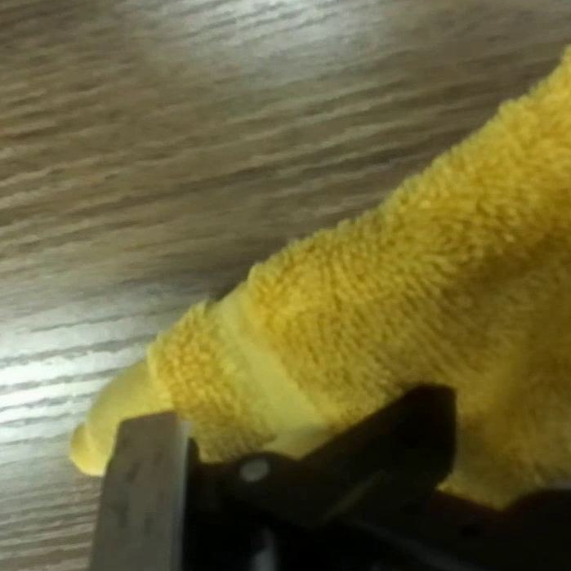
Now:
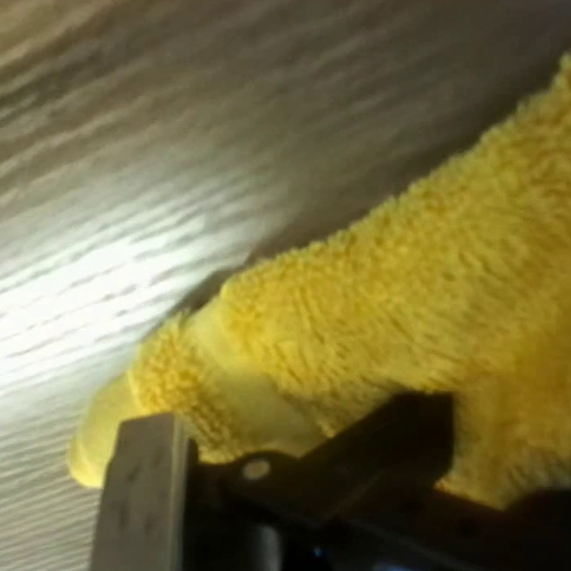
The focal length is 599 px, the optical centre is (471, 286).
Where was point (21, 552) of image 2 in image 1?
out of view
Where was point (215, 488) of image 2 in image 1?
on the gripper
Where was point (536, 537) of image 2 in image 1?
on the gripper
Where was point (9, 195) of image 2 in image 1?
out of view
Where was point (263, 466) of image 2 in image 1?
on the gripper
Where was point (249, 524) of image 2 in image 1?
on the gripper
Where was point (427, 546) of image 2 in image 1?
on the gripper
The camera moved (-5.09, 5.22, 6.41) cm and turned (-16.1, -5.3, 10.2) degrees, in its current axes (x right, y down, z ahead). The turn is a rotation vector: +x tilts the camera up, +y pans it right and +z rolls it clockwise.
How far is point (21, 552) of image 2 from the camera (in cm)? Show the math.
In image 1: out of view, so can't triangulate
Estimated depth ~ 18.9 cm
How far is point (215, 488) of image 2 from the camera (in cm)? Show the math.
In image 1: it moves with the camera, so can't triangulate
Estimated depth ~ 9.4 cm
